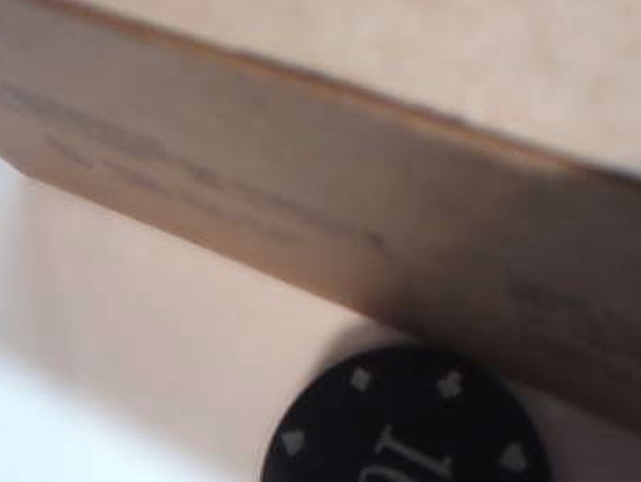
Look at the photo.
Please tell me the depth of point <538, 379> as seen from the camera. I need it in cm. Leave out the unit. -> 9.6
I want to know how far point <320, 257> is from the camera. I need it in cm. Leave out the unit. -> 9.3
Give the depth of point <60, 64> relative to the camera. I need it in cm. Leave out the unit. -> 7.3
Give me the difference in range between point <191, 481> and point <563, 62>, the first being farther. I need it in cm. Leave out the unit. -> 6.8
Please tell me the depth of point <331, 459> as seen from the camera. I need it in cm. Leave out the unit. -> 10.5
